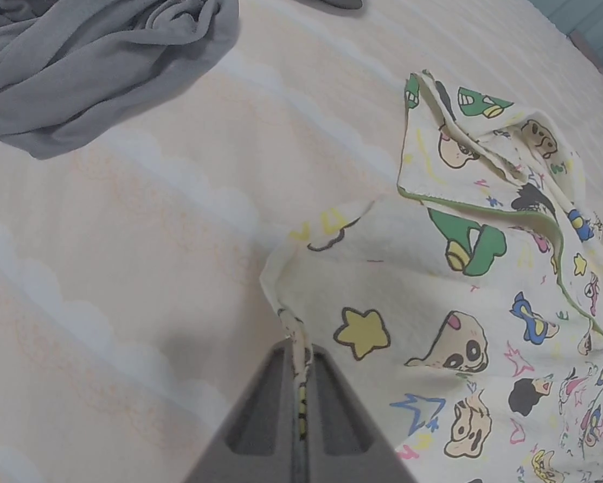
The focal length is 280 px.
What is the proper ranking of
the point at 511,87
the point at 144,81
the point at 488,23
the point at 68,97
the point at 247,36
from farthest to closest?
the point at 488,23 → the point at 511,87 → the point at 247,36 → the point at 144,81 → the point at 68,97

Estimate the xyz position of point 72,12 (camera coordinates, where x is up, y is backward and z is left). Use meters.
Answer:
(0.093, -0.073, 0.098)

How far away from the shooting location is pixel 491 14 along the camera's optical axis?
332mm

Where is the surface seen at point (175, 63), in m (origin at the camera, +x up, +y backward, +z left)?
(0.093, -0.123, 0.068)

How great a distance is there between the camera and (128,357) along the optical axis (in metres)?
0.100

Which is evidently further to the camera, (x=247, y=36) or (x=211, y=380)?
(x=247, y=36)

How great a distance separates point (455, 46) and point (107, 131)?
33.2 centimetres

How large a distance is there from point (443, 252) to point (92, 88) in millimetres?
173

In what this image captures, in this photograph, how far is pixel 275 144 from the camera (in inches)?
5.54

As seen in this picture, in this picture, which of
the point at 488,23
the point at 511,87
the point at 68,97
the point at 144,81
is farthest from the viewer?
the point at 488,23

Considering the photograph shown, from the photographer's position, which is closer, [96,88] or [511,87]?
[96,88]

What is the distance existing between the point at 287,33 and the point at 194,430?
0.762ft

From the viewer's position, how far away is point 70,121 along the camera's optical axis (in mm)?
101

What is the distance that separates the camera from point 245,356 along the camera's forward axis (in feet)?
0.378

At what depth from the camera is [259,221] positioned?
13.0 centimetres

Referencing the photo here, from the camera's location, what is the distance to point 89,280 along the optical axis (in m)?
0.101

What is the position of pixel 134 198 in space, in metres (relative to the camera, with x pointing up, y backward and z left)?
(0.018, -0.114, 0.075)

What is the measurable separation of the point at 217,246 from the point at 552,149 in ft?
0.877

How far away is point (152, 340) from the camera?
0.105 meters

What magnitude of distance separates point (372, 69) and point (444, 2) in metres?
0.258

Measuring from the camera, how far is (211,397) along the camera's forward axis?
0.107 metres

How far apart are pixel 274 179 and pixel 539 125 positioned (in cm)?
21.6

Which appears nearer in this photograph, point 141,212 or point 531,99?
point 141,212
